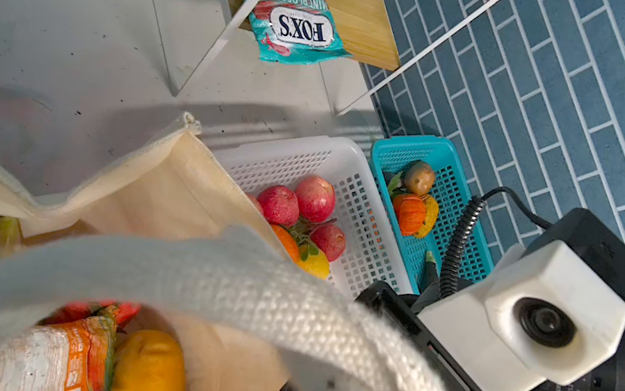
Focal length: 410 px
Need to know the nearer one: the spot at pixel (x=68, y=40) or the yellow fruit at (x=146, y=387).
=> It's the yellow fruit at (x=146, y=387).
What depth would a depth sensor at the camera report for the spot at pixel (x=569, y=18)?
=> About 623 mm.
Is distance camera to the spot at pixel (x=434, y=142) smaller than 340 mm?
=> no
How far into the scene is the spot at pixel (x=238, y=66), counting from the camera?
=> 649 mm, roughly.
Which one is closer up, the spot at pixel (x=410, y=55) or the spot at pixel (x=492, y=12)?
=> The spot at pixel (x=492, y=12) is closest.
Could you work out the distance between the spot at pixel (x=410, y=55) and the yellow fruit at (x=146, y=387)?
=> That's roughly 742 mm.
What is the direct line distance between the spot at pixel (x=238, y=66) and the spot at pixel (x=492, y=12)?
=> Roughly 459 mm in a straight line.
